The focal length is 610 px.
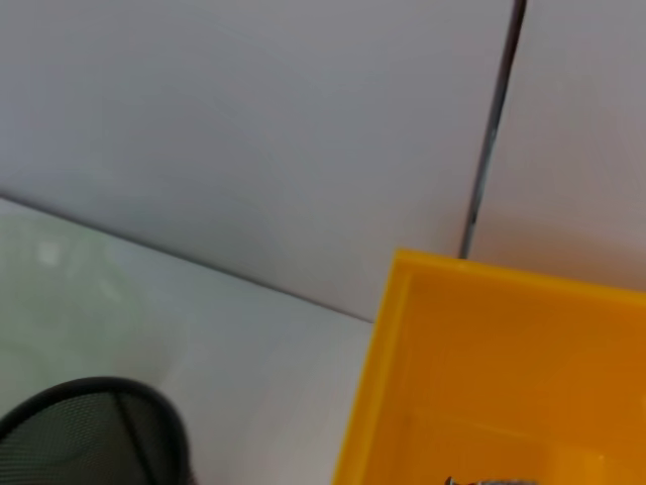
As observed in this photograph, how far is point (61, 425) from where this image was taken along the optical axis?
250 mm

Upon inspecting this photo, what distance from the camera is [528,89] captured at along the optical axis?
263 mm

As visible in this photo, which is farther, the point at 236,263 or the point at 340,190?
the point at 236,263

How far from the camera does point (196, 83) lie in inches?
13.21

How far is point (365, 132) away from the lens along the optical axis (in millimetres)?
309

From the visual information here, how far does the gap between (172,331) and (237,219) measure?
0.274 feet

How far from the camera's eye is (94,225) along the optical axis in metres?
0.474

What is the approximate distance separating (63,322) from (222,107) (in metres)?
0.179

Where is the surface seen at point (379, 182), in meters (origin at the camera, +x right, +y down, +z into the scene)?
(0.026, -0.033, 0.327)

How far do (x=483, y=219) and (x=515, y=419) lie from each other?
0.112 metres

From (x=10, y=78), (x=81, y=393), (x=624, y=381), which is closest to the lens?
(x=81, y=393)

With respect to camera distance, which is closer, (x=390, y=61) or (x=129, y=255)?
(x=390, y=61)

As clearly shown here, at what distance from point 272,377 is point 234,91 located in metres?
0.169

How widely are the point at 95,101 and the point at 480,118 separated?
0.781 ft

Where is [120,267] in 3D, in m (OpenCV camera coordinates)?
(-0.148, 0.016, 0.434)

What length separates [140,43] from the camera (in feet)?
1.096

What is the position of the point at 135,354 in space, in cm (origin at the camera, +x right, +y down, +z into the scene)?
(-12.0, 6.8, 38.2)

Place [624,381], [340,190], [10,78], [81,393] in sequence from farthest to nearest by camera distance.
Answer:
1. [10,78]
2. [340,190]
3. [624,381]
4. [81,393]

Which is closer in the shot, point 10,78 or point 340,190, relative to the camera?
point 340,190

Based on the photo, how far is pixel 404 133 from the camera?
0.986ft

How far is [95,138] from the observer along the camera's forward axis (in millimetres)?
405

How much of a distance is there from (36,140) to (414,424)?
1.054 feet

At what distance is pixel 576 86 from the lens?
25.4 cm
